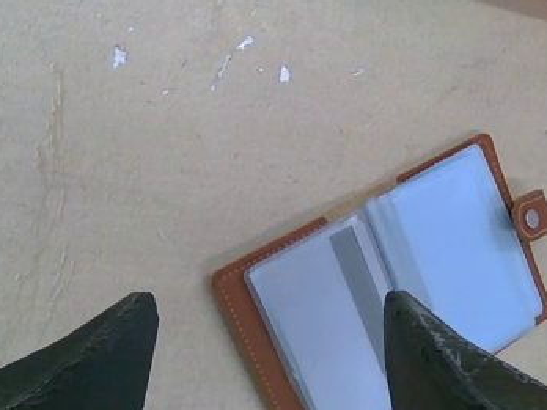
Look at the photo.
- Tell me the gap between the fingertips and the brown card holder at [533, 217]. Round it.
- approx. 8 in
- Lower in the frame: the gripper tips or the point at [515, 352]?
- the point at [515, 352]
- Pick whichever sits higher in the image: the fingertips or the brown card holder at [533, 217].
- the brown card holder at [533, 217]
